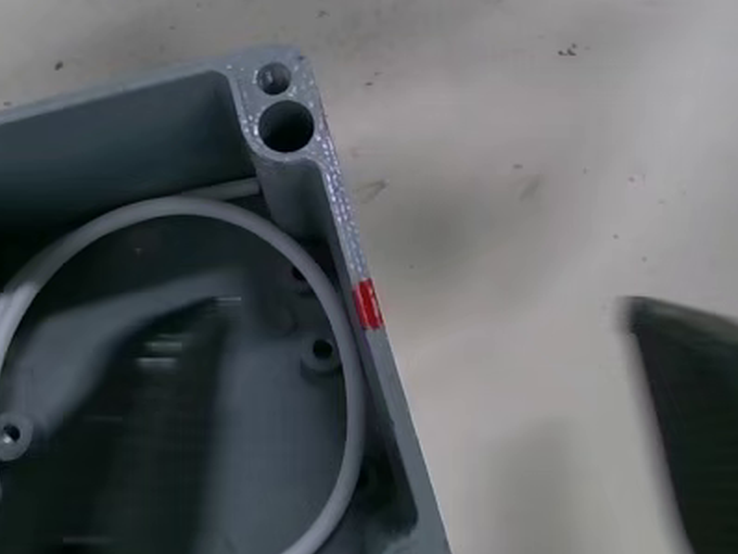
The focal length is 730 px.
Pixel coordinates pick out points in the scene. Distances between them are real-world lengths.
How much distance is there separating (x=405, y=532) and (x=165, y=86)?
2.40 inches

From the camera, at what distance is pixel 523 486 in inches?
4.85

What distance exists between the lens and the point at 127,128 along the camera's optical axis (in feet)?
0.317

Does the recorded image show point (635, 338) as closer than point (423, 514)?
No

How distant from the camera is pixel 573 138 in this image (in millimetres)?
140

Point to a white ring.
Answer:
(325, 523)

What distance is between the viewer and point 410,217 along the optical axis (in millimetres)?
135

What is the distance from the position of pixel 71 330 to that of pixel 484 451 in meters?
0.072

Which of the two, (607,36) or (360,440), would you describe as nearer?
(360,440)

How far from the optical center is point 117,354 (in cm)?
8.5

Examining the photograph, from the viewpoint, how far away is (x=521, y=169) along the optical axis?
0.453 ft

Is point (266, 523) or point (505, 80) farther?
point (505, 80)

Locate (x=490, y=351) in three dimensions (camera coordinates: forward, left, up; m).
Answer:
(0.129, -0.021, -0.013)

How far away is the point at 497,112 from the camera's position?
0.141m

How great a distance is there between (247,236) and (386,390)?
50 millimetres

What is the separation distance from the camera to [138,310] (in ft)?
0.399

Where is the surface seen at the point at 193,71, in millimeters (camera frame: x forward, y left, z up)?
(89, 22, 25)

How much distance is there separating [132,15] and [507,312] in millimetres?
94
